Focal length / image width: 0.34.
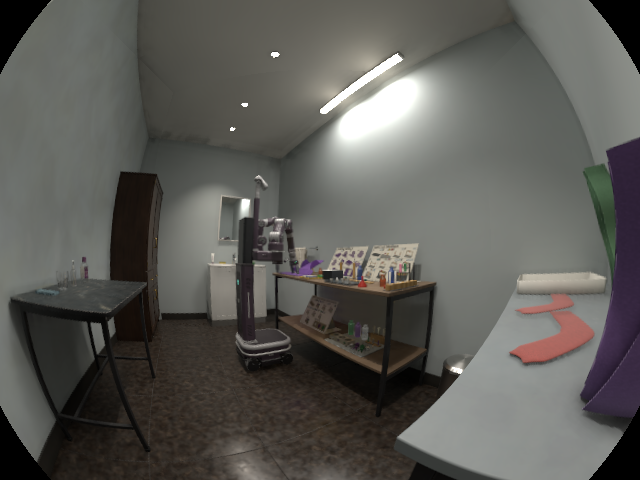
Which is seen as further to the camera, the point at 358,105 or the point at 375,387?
the point at 358,105

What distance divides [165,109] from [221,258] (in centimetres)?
225.3

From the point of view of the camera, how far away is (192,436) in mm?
654

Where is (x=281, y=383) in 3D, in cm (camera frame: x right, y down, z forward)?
(-29.0, 108.2, 137.5)

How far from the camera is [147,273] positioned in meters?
1.718

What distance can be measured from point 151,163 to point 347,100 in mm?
2860

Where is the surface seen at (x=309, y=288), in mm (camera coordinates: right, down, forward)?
(-131, 603, 2655)

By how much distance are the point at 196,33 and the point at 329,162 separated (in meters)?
1.992

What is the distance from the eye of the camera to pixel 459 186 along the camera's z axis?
1207mm

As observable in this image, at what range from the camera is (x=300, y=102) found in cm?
212.9

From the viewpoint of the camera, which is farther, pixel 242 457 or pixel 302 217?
pixel 302 217

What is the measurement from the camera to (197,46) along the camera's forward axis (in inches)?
43.79

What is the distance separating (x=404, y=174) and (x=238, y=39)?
1.806 metres

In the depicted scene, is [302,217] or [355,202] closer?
[355,202]

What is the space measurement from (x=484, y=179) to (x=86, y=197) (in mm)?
2766

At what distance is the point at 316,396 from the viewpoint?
1222 millimetres

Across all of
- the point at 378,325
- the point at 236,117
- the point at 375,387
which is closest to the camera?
the point at 375,387

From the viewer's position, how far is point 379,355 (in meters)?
1.252

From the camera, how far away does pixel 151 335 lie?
5.831 feet

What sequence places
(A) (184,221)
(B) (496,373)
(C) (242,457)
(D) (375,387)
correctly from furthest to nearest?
(A) (184,221) > (D) (375,387) > (C) (242,457) > (B) (496,373)

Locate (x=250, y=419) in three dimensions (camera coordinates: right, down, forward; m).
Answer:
(-0.405, 1.046, 0.916)

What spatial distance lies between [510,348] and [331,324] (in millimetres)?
1712

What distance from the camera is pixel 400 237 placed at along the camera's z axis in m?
1.612
